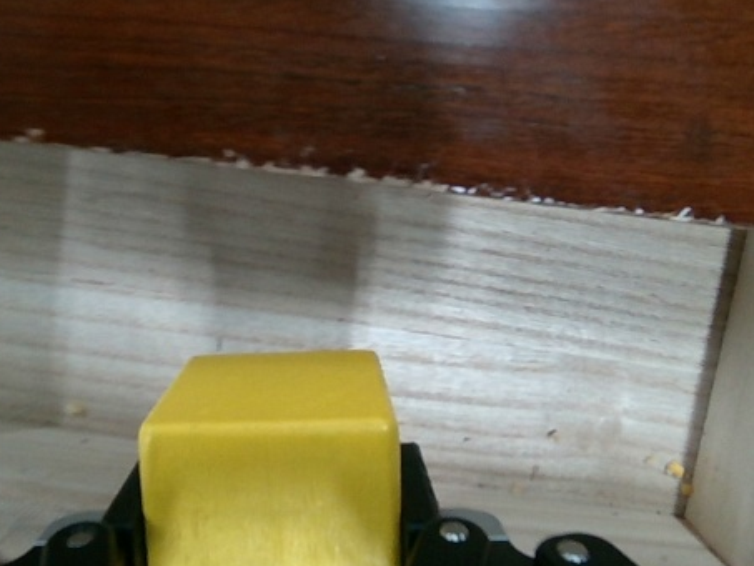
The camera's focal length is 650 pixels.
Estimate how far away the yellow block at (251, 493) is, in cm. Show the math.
True size ~ 5.0 cm
Endpoints: (143, 493), (398, 493)
Size in pixels = 398 - 143 = 255 px
Distance from the camera = focal length * true size / size in pixels = 650 * 5.0 / 255 = 12.7 cm
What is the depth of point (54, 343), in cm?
23.6
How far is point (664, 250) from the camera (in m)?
0.224
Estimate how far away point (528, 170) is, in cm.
13.8
